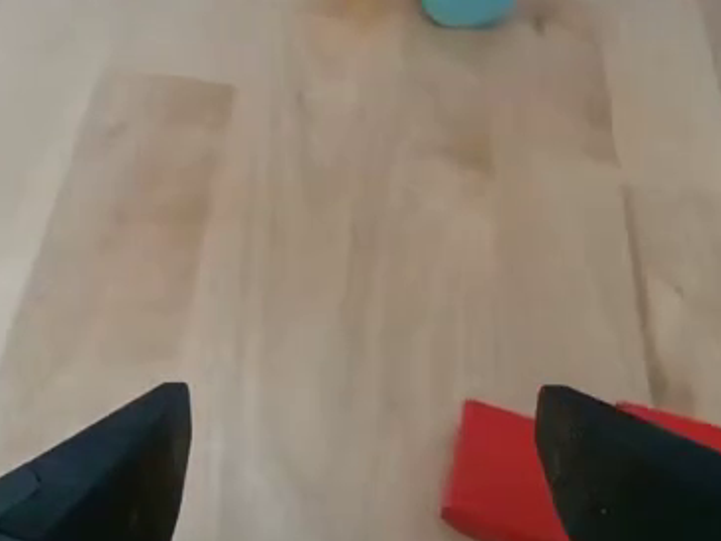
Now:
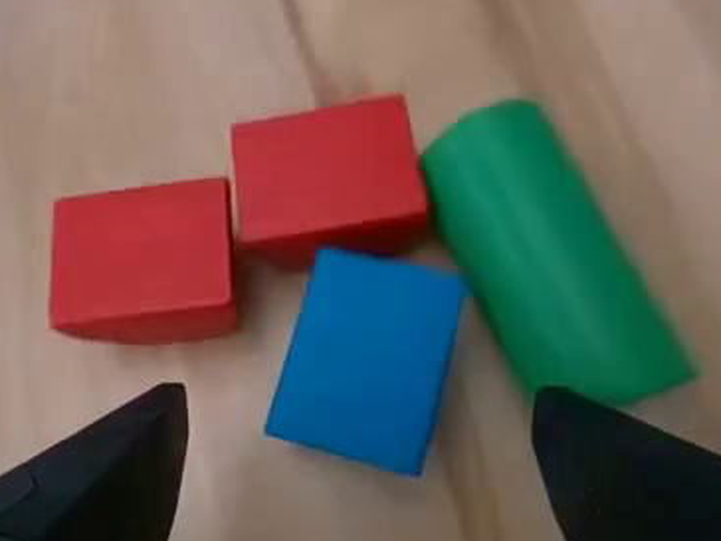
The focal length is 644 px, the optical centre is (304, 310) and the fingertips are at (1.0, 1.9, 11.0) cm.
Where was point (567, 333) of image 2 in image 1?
out of view
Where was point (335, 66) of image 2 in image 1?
[669, 363]
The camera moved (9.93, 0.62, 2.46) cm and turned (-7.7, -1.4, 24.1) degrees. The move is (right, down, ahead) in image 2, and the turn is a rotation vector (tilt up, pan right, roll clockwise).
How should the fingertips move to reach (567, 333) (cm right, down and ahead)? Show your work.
Match in image 1: out of view, so can't triangulate
Estimated depth ≈ 11.1 cm
Right of the camera = (x - centre x) · depth / focal length = (567 - 304) · 11.1 / 644 = 4.5 cm
Down from the camera = (y - centre y) · depth / focal length = (333 - 310) · 11.1 / 644 = 0.4 cm
From the fingertips = (right, down, depth) - fingertips = (4.5, 0.4, 11.1) - (1.0, 1.9, 11.0) = (3.5, -1.5, 0.1) cm
Is that point where the fingertips would close? maybe
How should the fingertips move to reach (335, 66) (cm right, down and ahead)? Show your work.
Match in image 1: (669, 363)
Lens distortion: small
With the camera's turn undone = (669, 363) rotated by (7.7, 1.4, -24.1) degrees = (666, 118)
Shift in x = 666 - 335 = 331 px
Pixels from centre = 666 - 304 = 362 px
Depth = (focal length · move right - pixels from centre · move ahead) / shift = (644 · 9.93 - 362 · 2.46) / 331 = (6394.92 - 890.52) / 331 = 5504.4 / 331 = 16.6 cm
Right of the camera = (x - centre x) · depth / focal length = (335 - 304) · 16.6 / 644 = 0.8 cm
Down from the camera = (y - centre y) · depth / focal length = (66 - 310) · 16.6 / 644 = -6.3 cm
From the fingertips = (right, down, depth) - fingertips = (0.8, -6.3, 16.6) - (1.0, 1.9, 11.0) = (-0.2, -8.2, 5.6) cm
Is that point where the fingertips would close? no
